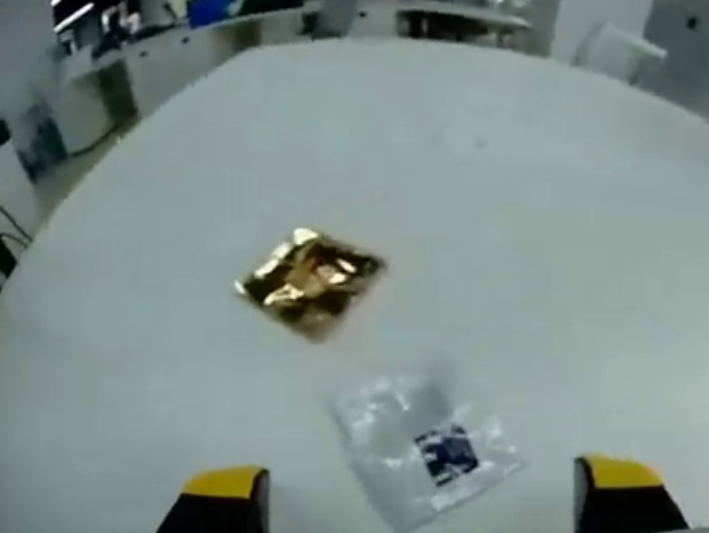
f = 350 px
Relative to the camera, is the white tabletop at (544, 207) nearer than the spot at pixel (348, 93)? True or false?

true

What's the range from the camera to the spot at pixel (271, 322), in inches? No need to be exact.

7 inches

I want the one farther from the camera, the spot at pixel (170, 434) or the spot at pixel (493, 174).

the spot at pixel (493, 174)

